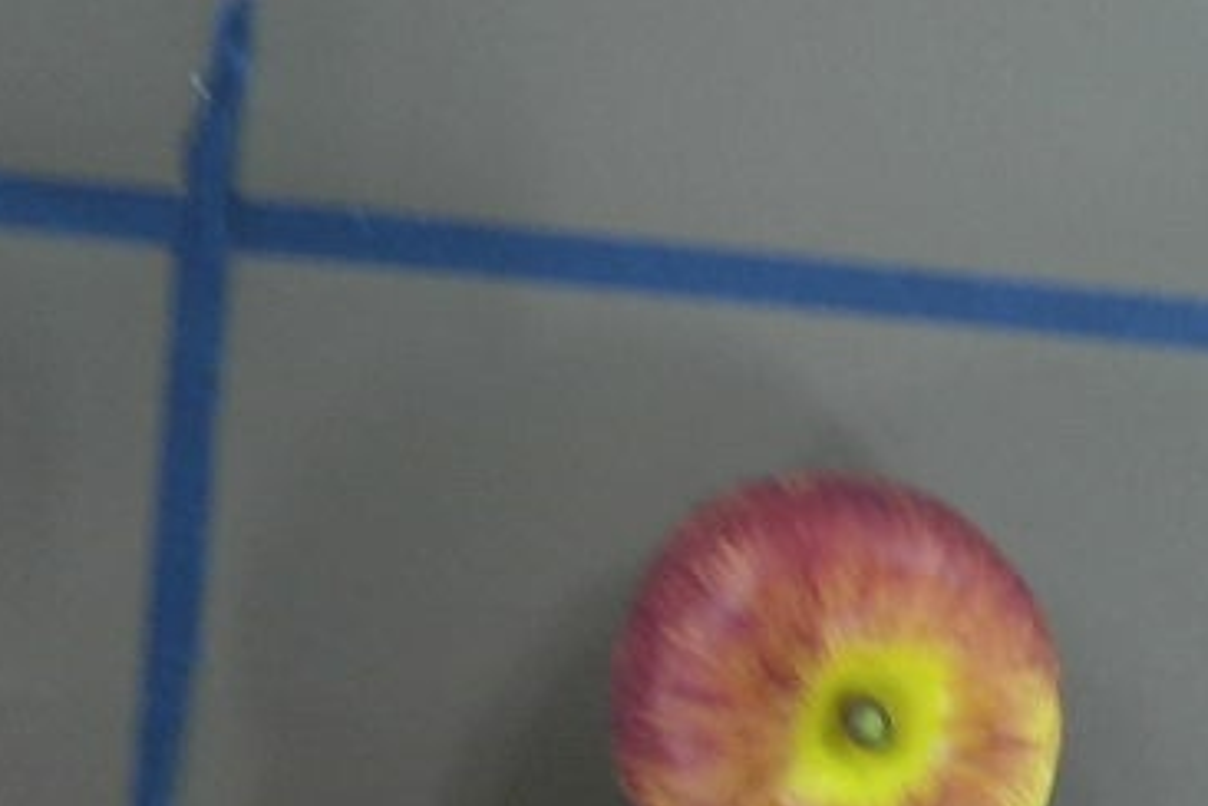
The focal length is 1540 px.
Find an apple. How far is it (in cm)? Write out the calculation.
Location: (833, 649)
Edges: (616, 688), (1058, 664)
Apparent span = √((1058 − 616)² + (688 − 664)²) = 443 px
True span ≈ 6.5 cm
Distance from the camera = focal length × true span ÷ apparent span = 1540 × 6.5 ÷ 443 = 22.6 cm
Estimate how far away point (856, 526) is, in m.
0.22
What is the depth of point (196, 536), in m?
0.26
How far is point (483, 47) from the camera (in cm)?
27.3
